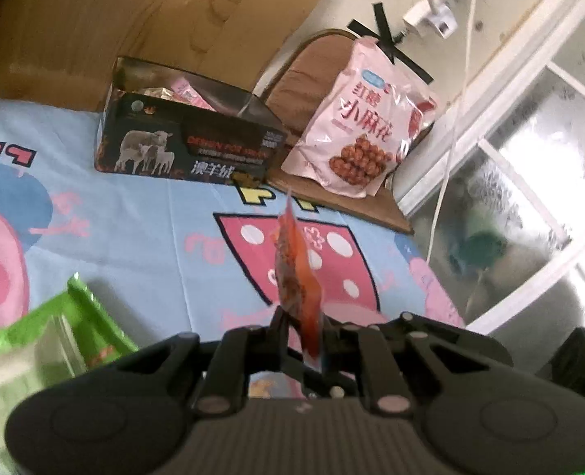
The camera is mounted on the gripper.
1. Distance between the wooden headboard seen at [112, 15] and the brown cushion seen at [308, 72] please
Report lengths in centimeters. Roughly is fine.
about 29 centimeters
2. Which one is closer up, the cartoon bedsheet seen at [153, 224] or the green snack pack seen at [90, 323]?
the green snack pack
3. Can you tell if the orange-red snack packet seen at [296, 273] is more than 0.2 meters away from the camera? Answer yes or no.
no
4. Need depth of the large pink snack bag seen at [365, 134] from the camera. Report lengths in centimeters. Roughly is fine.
about 41 centimeters
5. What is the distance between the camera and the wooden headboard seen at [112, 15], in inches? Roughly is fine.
about 9 inches
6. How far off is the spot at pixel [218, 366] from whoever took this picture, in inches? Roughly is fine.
about 3 inches
